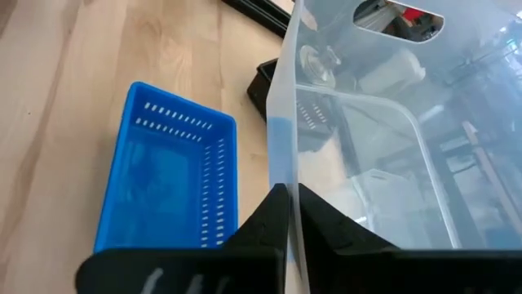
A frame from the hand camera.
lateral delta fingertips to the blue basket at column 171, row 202 Left by 10.6 centimeters
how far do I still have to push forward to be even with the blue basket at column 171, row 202 14.3 centimeters
